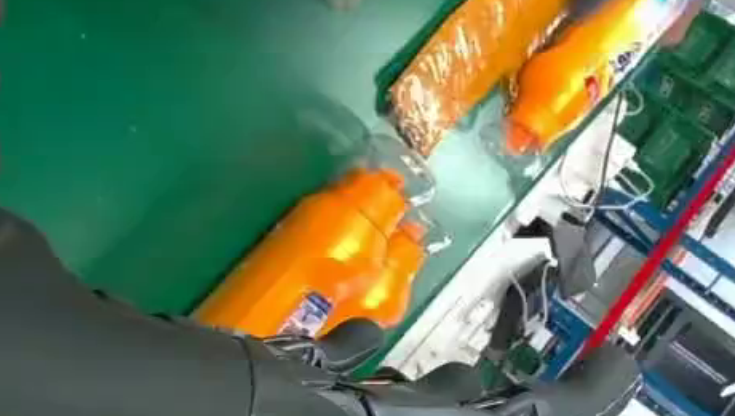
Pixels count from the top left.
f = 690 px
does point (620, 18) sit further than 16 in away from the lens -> yes
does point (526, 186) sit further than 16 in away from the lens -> yes
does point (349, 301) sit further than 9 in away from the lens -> yes
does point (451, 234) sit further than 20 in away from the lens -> yes
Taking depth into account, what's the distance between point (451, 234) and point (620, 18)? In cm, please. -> About 30.7 cm.
